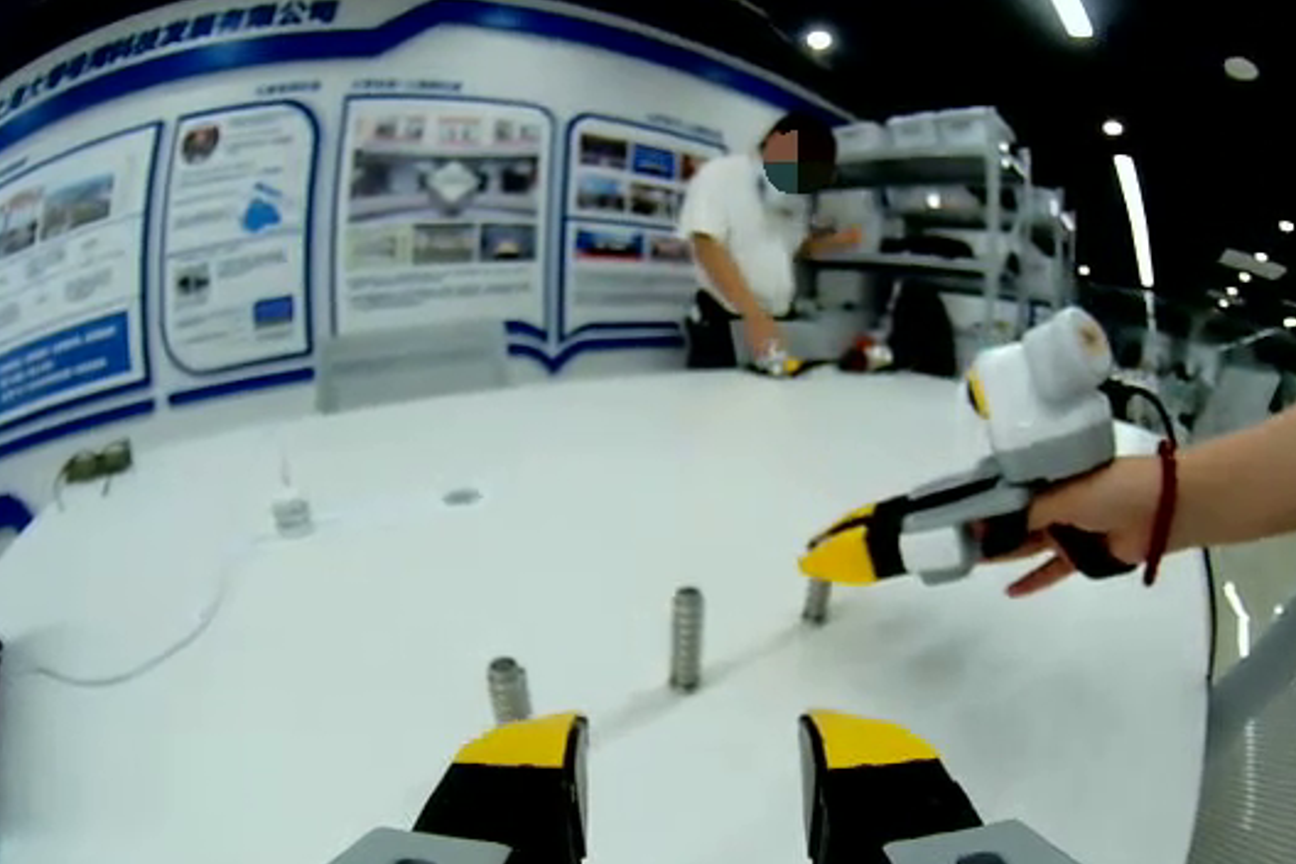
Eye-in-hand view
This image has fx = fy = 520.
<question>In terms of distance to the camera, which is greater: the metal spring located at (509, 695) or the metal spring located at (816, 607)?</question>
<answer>The metal spring located at (816, 607)</answer>
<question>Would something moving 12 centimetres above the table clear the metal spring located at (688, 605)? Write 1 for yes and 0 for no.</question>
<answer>1</answer>
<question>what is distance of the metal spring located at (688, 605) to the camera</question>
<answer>23 centimetres</answer>
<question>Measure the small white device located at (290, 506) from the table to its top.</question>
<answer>4 centimetres</answer>
